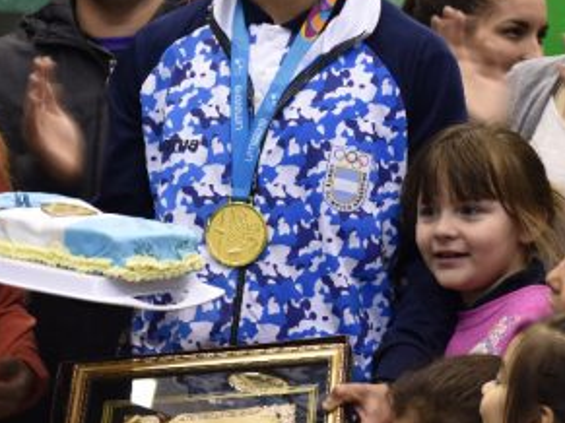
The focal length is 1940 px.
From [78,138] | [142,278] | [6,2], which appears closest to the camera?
[142,278]

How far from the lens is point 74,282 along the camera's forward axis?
3668mm

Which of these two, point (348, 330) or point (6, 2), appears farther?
point (6, 2)

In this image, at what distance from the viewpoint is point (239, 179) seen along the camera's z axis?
12.8ft

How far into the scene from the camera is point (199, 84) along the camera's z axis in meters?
4.00

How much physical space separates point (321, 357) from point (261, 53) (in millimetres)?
709

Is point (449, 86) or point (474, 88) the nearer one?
point (449, 86)

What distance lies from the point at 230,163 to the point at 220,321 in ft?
1.04

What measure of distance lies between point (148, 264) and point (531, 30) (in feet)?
7.28

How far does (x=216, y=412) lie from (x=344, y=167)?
0.58 m

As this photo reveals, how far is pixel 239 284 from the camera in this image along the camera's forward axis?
3.87m

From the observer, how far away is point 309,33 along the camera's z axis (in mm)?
3981

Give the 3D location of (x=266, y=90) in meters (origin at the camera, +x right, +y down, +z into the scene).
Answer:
(-0.03, -0.25, 3.94)

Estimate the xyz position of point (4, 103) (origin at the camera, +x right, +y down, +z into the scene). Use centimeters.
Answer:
(-71, -27, 494)

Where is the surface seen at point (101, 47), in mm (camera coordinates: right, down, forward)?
(-472, -428, 5063)

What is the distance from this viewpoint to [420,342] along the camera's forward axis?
12.7ft

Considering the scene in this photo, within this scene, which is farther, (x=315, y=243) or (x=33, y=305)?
(x=33, y=305)

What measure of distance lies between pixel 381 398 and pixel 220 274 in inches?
18.4

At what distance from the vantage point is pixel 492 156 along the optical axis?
389 cm

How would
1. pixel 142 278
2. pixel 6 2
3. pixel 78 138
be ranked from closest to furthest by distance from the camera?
1. pixel 142 278
2. pixel 78 138
3. pixel 6 2

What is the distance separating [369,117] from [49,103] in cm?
84

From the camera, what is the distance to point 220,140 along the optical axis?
3.93 meters

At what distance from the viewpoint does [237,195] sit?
390 centimetres
